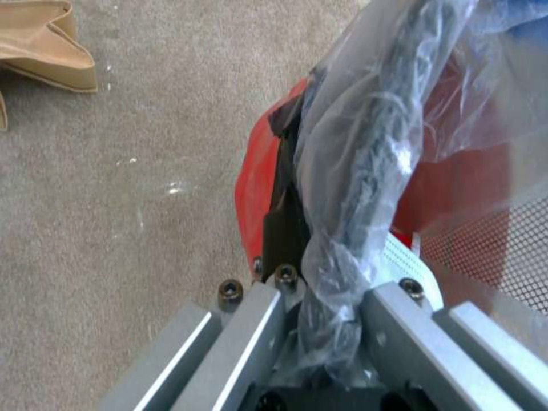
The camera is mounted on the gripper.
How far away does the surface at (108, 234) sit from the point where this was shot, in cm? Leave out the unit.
34.1
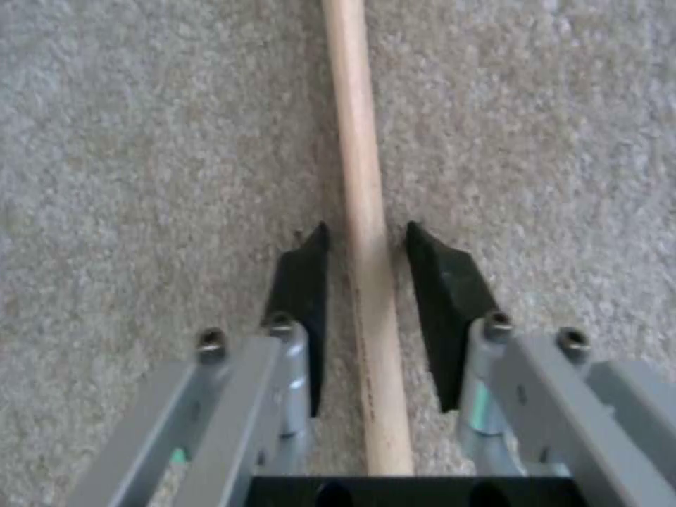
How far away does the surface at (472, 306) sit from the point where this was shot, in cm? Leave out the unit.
8.4
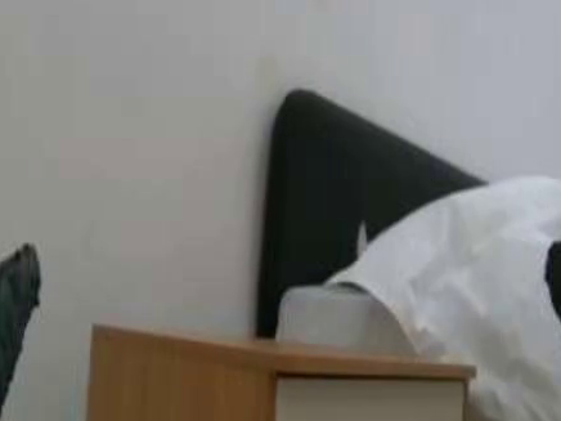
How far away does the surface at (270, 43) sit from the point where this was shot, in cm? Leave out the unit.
122.0
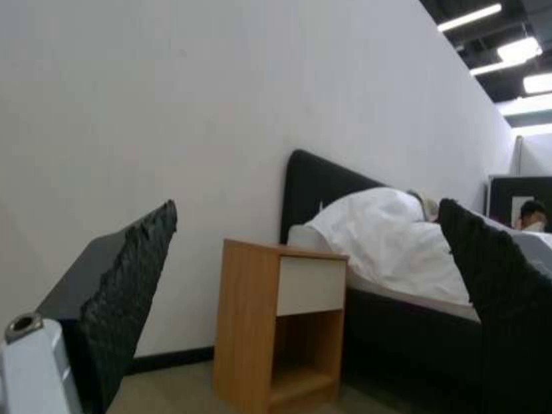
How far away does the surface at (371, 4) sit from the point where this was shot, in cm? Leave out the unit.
205.4
